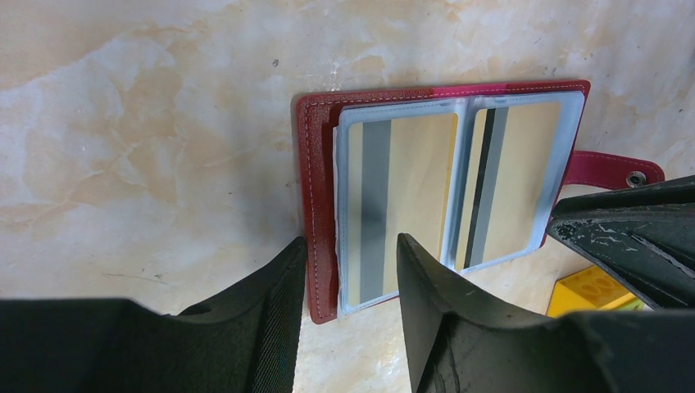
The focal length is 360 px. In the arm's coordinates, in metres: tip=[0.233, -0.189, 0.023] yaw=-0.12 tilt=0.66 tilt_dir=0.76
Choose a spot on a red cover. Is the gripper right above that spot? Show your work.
Red cover: at (320, 106)
Going straight down, the gripper lands at: (350, 240)
Error right in the picture: about -0.011 m
Error up in the picture: about 0.056 m
Picture right, in the arm's axes = (cos(yaw), sin(yaw)) = (cos(-0.12), sin(-0.12)) = (0.993, -0.120)
Picture up, in the arm's axes = (-sin(yaw), cos(yaw)) = (0.120, 0.993)
Move = error right * picture right + error up * picture up = -0.011 * (0.993, -0.120) + 0.056 * (0.120, 0.993) = (-0.004, 0.057) m
Goal = tip + move = (0.233, -0.189) + (-0.004, 0.057) = (0.229, -0.132) m
Length of the move = sqrt((-0.004)^2 + 0.057^2) = 0.057 m
Lined up (within 0.02 m)? 0.057 >= 0.02, so no
